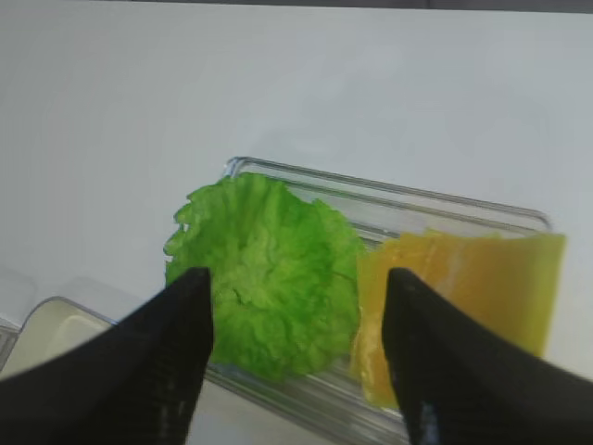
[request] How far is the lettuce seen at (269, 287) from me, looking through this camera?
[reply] Looks like 0.285 metres.
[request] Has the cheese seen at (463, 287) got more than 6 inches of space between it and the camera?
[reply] yes
